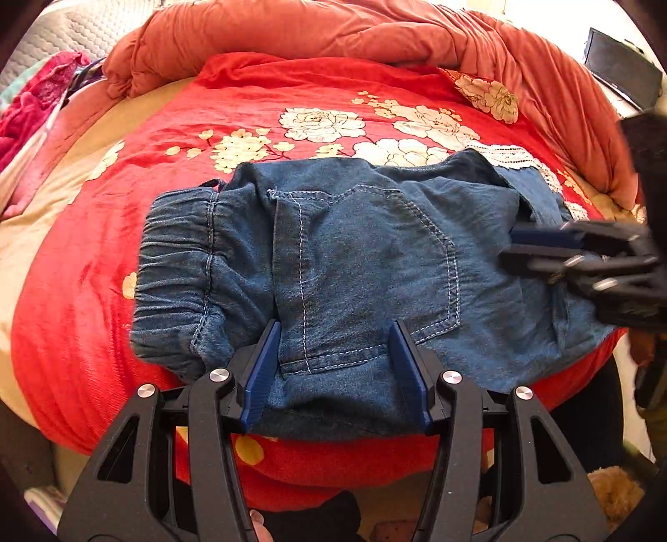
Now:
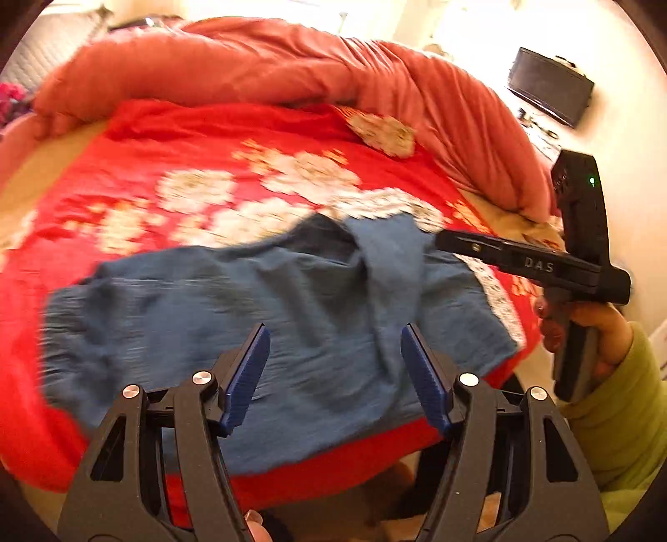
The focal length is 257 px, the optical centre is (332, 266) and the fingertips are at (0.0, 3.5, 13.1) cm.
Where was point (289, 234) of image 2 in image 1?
[447, 165]
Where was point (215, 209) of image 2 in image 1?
[351, 141]
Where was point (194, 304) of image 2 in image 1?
[374, 216]
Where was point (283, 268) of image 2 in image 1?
[455, 193]
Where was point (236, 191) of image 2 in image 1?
[367, 129]
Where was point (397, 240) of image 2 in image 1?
[537, 189]
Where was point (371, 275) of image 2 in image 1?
[532, 213]
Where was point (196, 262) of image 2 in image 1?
[363, 174]
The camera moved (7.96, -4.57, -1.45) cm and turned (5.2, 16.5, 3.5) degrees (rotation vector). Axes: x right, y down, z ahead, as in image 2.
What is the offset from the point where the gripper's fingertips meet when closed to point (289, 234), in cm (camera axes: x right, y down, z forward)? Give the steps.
Same point in image 1: (447, 165)
Lens distortion: too large to triangulate
Estimated depth ≈ 25.7 cm
Right of the camera = (x - centre x) * depth / focal length = (289 - 332) * 25.7 / 257 = -4.3 cm
Down from the camera = (y - centre y) * depth / focal length = (234 - 266) * 25.7 / 257 = -3.2 cm
From the fingertips = (right, down, depth) - fingertips = (-4.3, -3.2, 25.7) - (0.0, 3.5, 13.1) = (-4.3, -6.7, 12.6) cm
If I closed now, would that point be between the fingertips? no
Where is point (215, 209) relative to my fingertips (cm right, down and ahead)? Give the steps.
Same point in image 1: (351, 141)
Lens distortion: too large to triangulate
Estimated depth ≈ 28.4 cm
Right of the camera ≈ -14.3 cm
Down from the camera ≈ -6.9 cm
From the fingertips = (right, down, depth) - fingertips = (-14.3, -6.9, 28.4) - (0.0, 3.5, 13.1) = (-14.3, -10.4, 15.3) cm
If I closed now, would that point be between the fingertips? no
